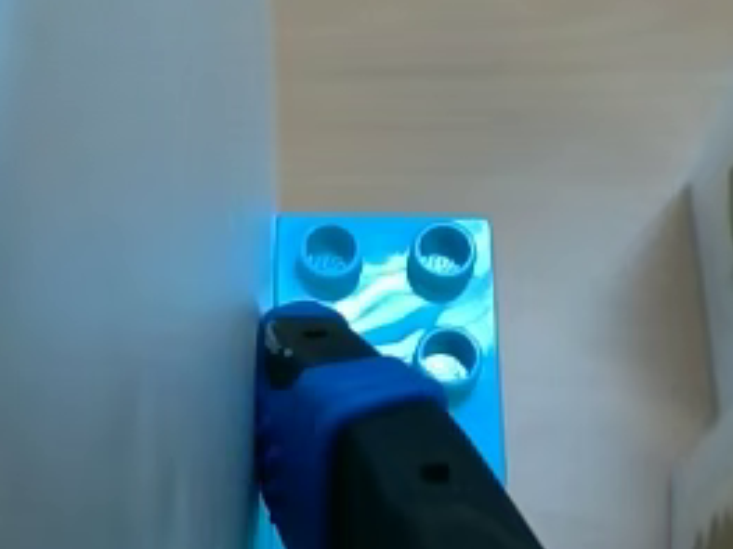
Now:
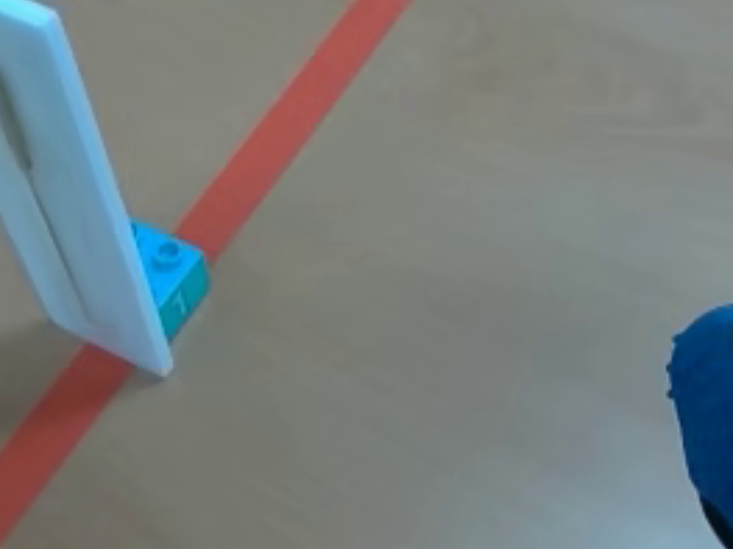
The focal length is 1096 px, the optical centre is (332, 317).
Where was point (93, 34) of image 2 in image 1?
out of view
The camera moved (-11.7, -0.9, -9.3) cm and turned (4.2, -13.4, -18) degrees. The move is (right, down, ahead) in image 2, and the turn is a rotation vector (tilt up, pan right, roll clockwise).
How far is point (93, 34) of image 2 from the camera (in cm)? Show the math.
In image 1: out of view, so can't triangulate
Depth by eye ~ 43.8 cm
